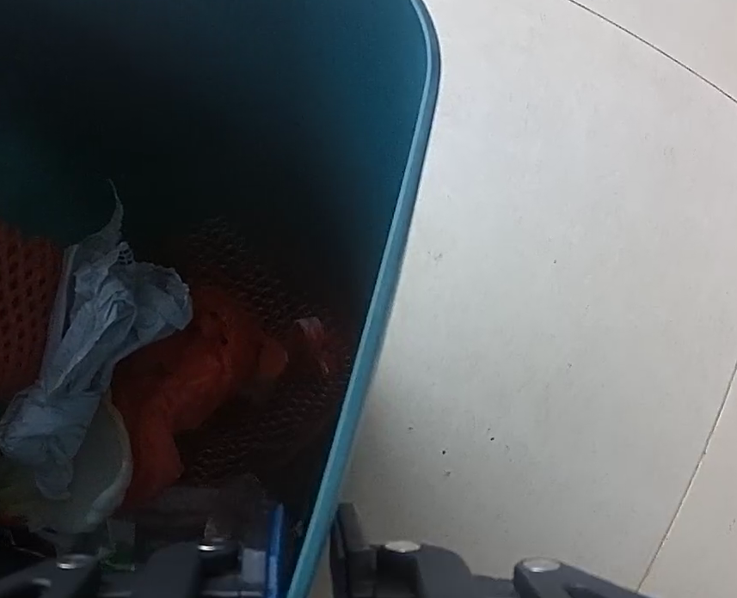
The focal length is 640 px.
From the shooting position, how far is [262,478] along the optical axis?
0.272 metres

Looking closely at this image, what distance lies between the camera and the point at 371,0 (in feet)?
0.435

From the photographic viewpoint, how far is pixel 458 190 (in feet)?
1.381

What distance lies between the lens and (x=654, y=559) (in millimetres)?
339

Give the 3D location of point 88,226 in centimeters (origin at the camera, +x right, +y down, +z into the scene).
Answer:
(-12.1, -3.4, 26.0)

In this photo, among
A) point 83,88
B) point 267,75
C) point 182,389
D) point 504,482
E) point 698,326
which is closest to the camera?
point 267,75

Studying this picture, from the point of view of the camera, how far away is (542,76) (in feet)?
1.524

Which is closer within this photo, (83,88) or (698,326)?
(83,88)

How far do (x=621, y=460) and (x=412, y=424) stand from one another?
0.132 m

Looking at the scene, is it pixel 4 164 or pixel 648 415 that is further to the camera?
pixel 648 415

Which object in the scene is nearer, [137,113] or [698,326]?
[137,113]

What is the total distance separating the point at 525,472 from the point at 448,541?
0.060 metres

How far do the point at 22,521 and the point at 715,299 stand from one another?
0.440 m

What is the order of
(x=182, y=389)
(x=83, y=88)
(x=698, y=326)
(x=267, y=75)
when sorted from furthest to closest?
(x=698, y=326)
(x=182, y=389)
(x=83, y=88)
(x=267, y=75)

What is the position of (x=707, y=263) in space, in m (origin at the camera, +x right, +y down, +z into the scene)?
(0.243, -0.031, 0.415)

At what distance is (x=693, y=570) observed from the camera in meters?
0.337

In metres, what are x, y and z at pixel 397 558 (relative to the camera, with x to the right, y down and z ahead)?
(0.005, 0.042, 0.099)

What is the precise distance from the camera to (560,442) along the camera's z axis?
36.2cm

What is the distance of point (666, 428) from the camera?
0.369 meters

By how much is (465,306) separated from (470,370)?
0.041 metres

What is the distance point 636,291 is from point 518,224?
9.1 cm

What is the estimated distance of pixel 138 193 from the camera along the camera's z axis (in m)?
0.252

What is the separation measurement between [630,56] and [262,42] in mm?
425
